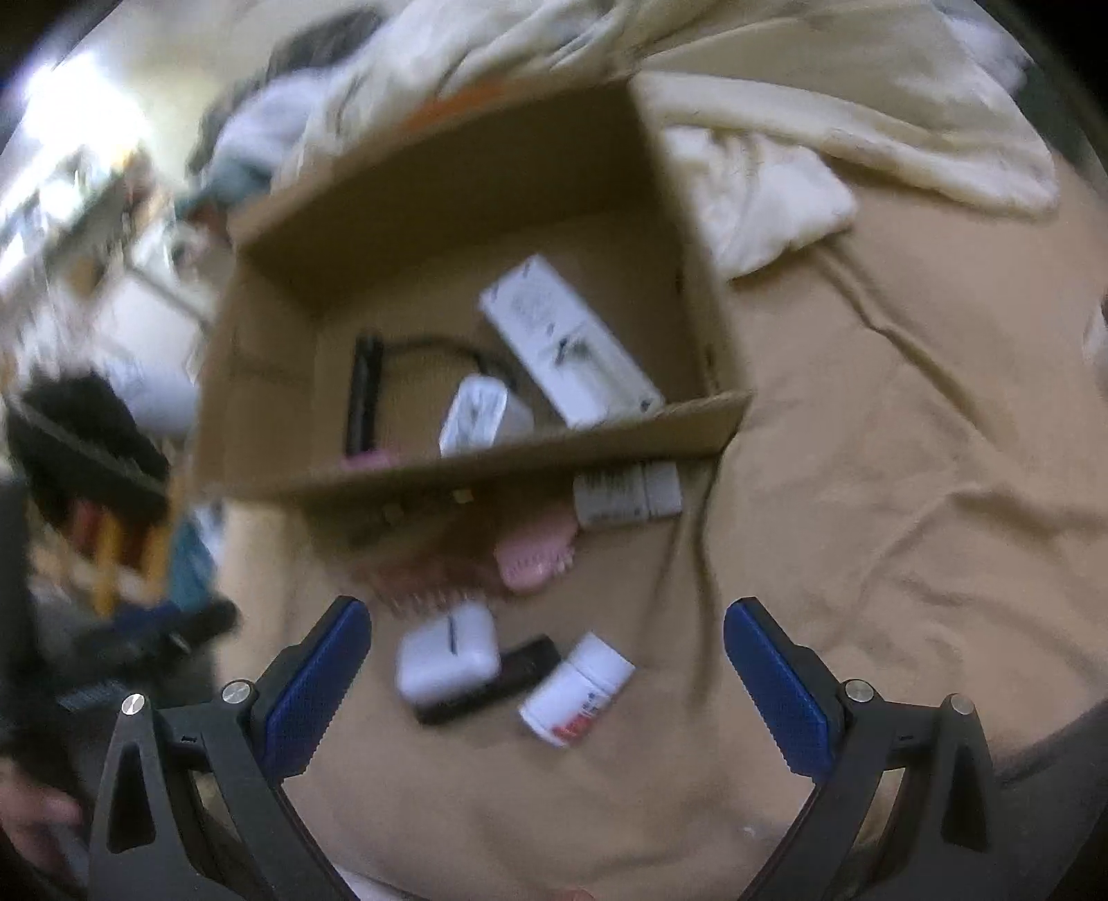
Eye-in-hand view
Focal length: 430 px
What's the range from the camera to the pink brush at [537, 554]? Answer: about 19.4 centimetres
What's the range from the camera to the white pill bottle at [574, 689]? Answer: about 15.2 centimetres
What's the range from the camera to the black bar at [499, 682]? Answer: about 18.0 centimetres
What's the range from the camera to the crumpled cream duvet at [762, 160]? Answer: about 20.7 centimetres
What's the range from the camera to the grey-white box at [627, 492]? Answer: about 18.6 centimetres
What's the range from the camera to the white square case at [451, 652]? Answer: about 17.4 centimetres
